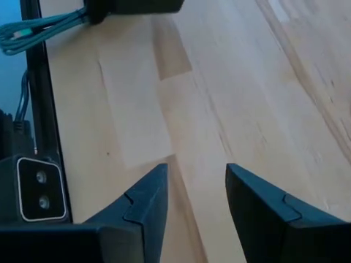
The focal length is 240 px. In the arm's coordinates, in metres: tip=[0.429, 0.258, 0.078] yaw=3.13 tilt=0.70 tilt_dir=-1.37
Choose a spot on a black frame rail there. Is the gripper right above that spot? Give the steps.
Black frame rail there: at (32, 31)
Going straight down, the gripper lands at: (209, 188)
Error right in the picture ≈ -0.171 m
Error up in the picture ≈ 0.155 m
Picture right, in the arm's axes = (cos(yaw), sin(yaw)) = (cos(3.13), sin(3.13)) = (-1.000, 0.012)
Picture up, in the arm's axes = (-sin(yaw), cos(yaw)) = (-0.012, -1.000)
Move = error right × picture right + error up × picture up = -0.171 × (-1.000, 0.012) + 0.155 × (-0.012, -1.000) = (0.169, -0.157) m
New position = tip + move = (0.429, 0.258) + (0.169, -0.157) = (0.598, 0.101) m
Distance to move = √(0.169² + (-0.157)²) = 0.231 m
Lined up (within 0.02 m)? 0.231 ≥ 0.02, so no
